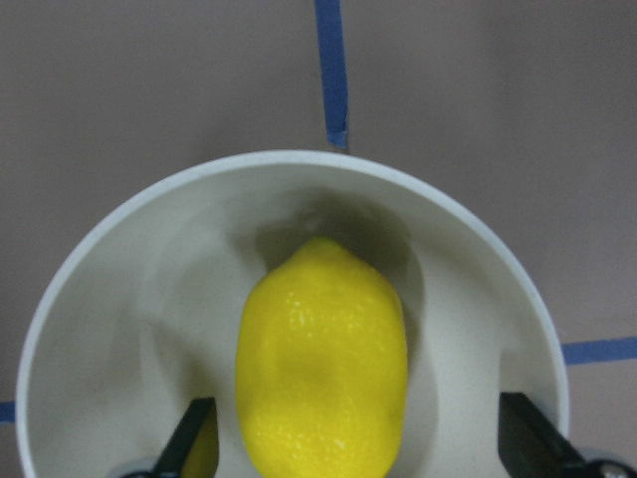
To center the lemon on the tool axis, the gripper moves 0.4 inches left and 0.7 inches up.
